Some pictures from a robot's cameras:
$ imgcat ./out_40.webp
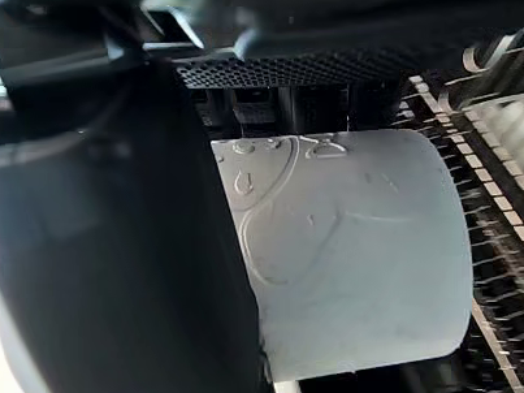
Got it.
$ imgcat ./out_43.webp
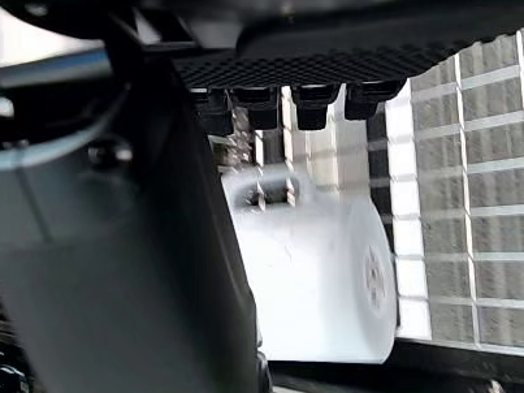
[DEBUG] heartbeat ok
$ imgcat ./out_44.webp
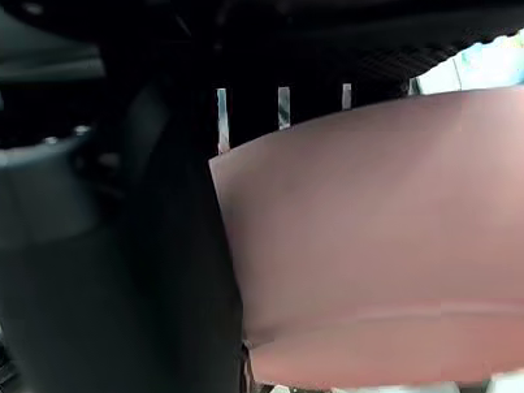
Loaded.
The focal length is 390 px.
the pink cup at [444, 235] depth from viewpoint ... 3 inches
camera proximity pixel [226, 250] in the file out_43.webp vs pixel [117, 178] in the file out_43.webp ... pixel [117, 178] in the file out_43.webp
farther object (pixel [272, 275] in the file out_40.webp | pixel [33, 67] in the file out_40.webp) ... pixel [272, 275] in the file out_40.webp
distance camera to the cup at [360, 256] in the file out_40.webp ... 4 inches
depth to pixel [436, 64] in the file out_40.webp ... 3 inches
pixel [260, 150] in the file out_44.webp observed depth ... 3 inches
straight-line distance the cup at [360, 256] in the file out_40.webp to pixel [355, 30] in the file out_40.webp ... 2 inches
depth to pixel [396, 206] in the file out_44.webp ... 3 inches
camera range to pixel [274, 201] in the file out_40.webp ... 4 inches
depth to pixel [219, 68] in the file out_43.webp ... 3 inches
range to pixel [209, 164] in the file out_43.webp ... 3 inches
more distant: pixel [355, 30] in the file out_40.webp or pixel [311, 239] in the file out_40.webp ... pixel [311, 239] in the file out_40.webp
